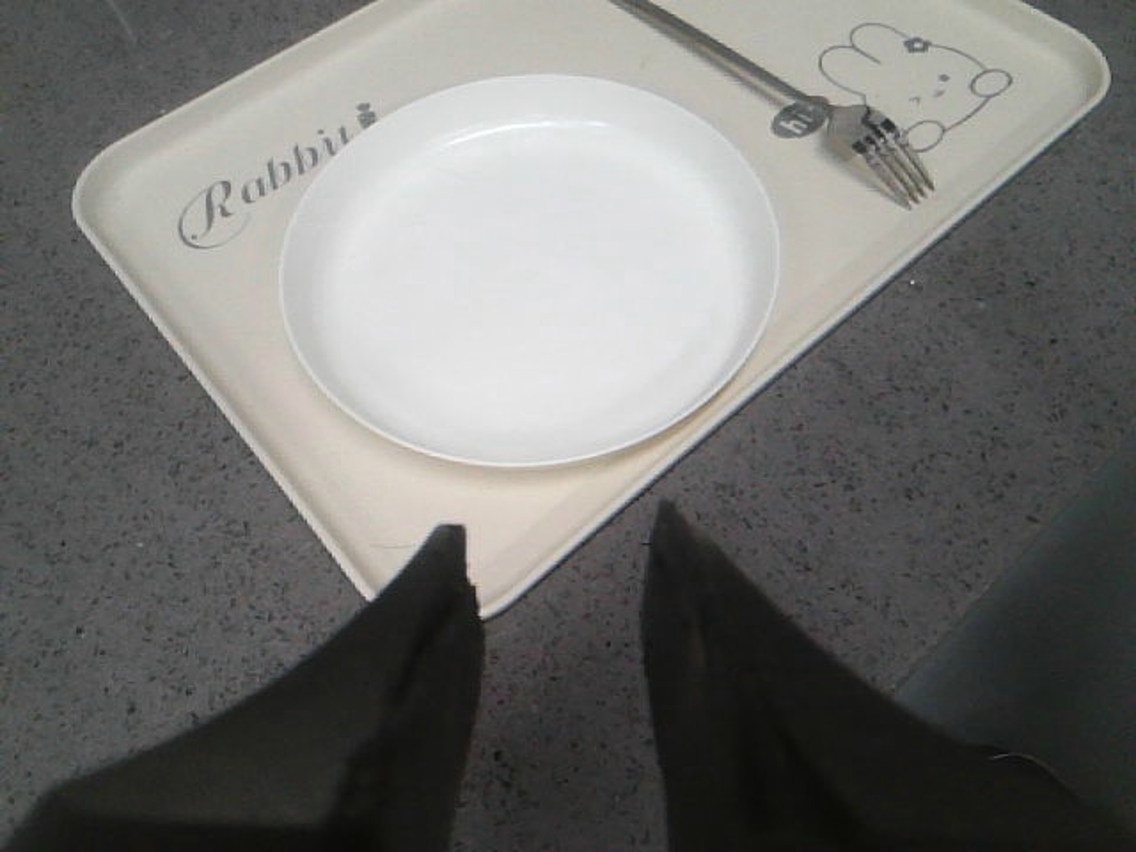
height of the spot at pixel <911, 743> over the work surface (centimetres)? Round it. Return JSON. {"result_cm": 19}
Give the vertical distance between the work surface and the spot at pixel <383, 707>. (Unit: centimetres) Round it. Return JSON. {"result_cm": 19}
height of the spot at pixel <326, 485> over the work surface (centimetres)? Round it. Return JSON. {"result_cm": 0}
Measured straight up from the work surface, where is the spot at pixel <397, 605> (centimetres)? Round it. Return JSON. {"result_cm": 18}
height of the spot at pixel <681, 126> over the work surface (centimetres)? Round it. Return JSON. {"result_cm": 2}
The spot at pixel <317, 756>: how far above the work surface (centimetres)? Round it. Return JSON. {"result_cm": 20}
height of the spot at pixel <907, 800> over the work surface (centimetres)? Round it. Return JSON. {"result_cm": 20}
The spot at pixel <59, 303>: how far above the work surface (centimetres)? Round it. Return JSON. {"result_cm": 0}
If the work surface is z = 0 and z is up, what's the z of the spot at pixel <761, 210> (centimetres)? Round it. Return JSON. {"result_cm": 2}
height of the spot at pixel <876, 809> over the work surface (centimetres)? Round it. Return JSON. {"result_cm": 20}
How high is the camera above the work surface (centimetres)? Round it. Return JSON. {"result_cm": 27}
